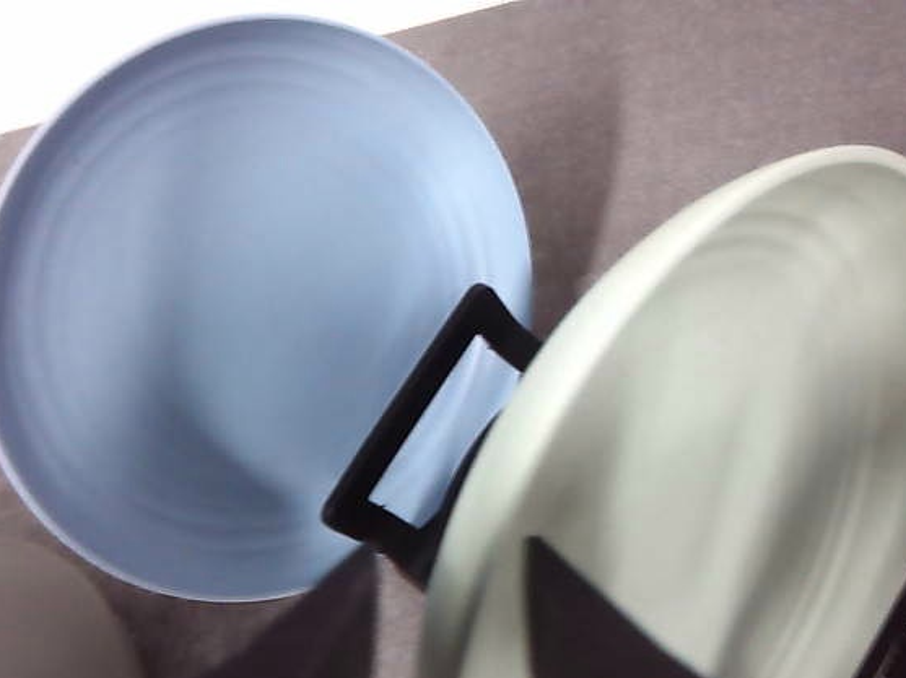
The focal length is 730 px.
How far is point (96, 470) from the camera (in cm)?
23.6
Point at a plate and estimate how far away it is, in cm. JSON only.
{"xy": [230, 247], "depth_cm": 25.3}
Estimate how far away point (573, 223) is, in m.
0.355
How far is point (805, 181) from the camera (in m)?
0.128
